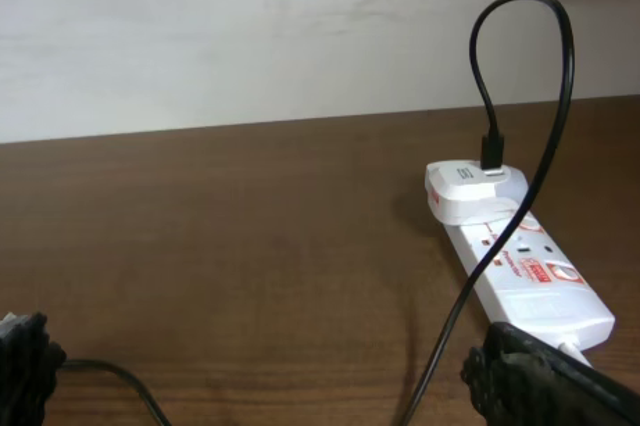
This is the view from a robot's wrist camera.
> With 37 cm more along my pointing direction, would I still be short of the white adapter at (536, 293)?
No
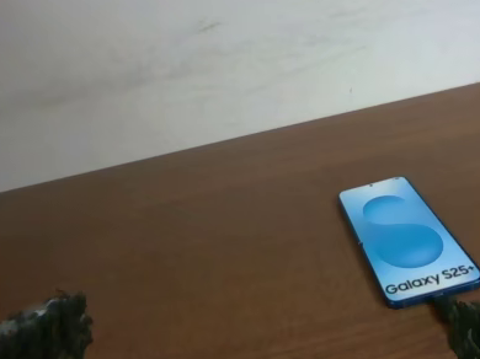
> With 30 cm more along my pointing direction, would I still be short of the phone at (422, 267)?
No
